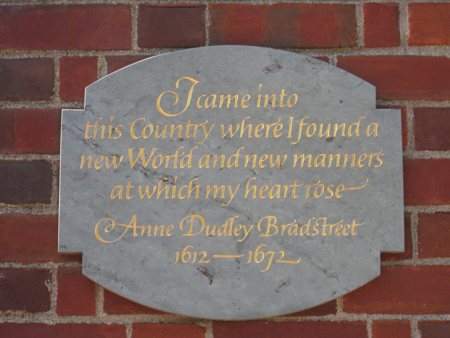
Prompt: Estimate how far from the lens the gray stone plaque at (231, 181) is. Measure in mm. No need to be exact. Number only.
Response: 612

Prompt: Find the depth of the spot at pixel (424, 280). Measure in mm. No need to be exact. Number only.
Response: 624

Prompt: Next, the distance between the gray stone plaque at (231, 181) and the red brick at (283, 25). Measure in mm. No need to be exact. Number only.
Response: 231

